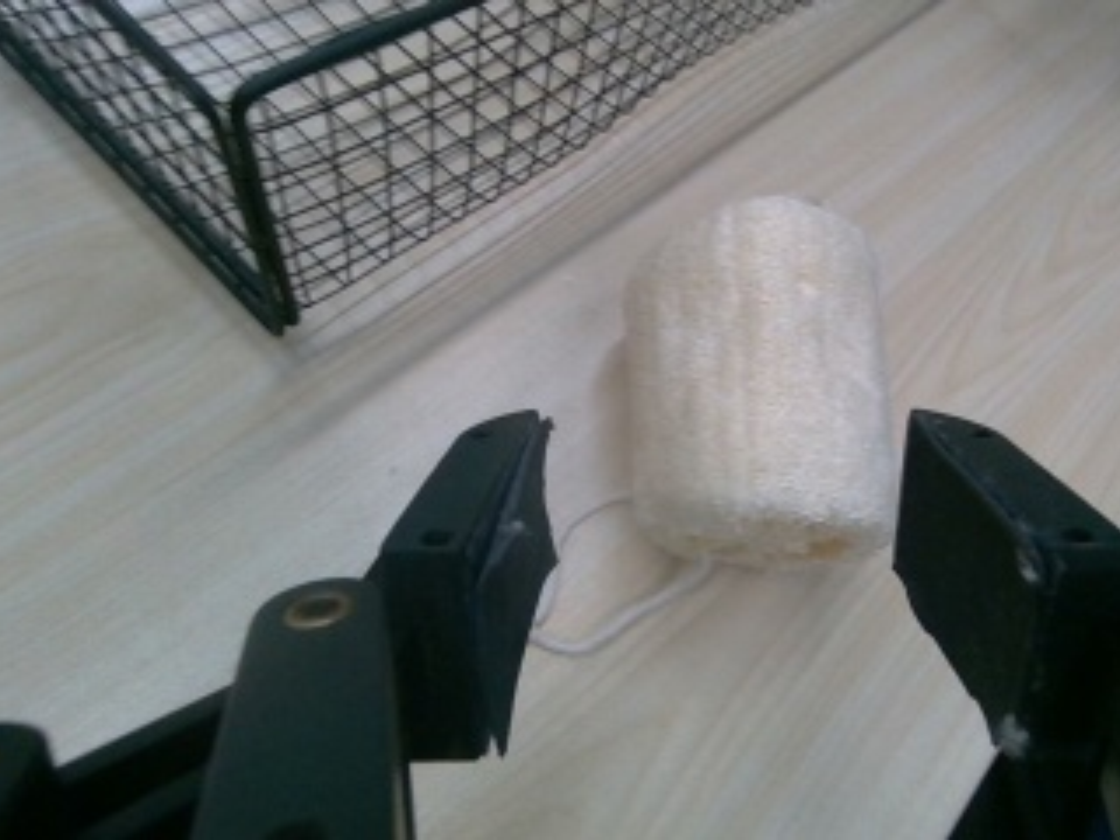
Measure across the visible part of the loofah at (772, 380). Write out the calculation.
True size ≈ 6.0 cm
Edge pixels: (628, 385), (884, 377)
Size in pixels = √((884 - 628)² + (385 - 377)²) = 256 px
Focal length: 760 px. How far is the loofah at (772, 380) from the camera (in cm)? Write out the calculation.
Distance from the camera = focal length · true size / size in pixels = 760 · 6.0 / 256 = 17.8 cm
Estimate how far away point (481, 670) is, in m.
0.074
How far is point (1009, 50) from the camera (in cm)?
35.7
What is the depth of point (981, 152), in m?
0.316
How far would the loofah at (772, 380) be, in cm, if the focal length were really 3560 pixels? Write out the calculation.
Distance from the camera = focal length · true size / size in pixels = 3560 · 6.0 / 256 = 83.4 cm
